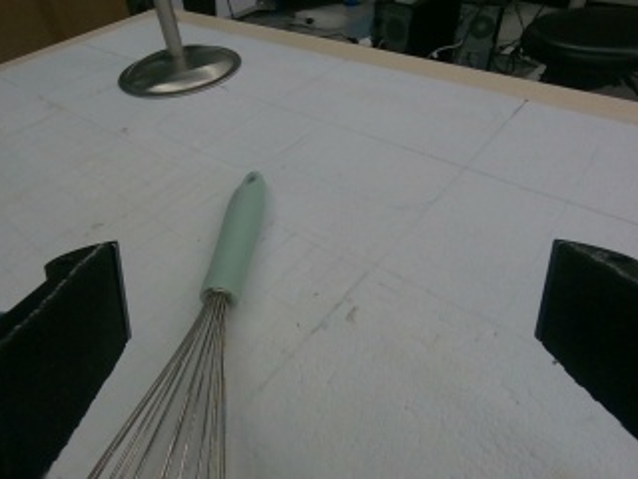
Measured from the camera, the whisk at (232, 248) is 25 cm away.
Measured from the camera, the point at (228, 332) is 23 cm away.
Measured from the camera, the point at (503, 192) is 31 cm away.
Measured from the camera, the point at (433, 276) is 25 cm away.
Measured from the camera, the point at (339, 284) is 25 cm away.
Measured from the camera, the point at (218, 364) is 22 cm away.
